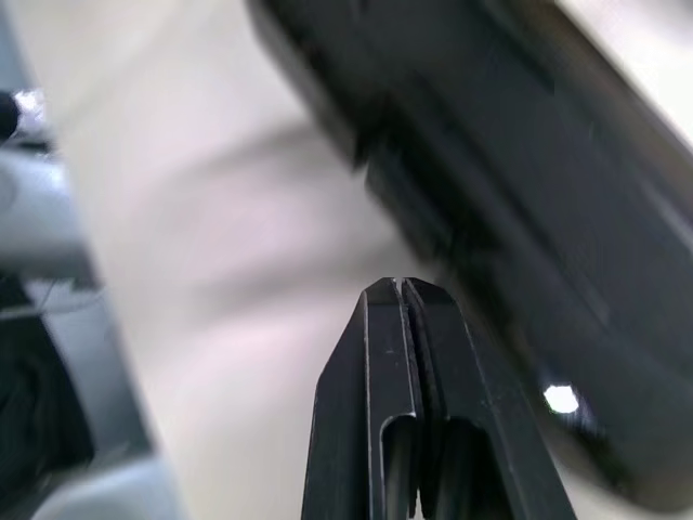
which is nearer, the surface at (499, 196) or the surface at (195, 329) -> the surface at (499, 196)
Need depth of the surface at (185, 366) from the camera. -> ~14.0 cm
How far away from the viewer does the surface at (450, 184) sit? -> ~9.3 cm
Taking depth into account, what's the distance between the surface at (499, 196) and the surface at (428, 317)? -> ~3.4 cm
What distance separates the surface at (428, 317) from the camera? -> ~7.3 cm
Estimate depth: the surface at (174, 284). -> ~14.5 cm
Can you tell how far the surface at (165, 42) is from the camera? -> ~16.4 cm
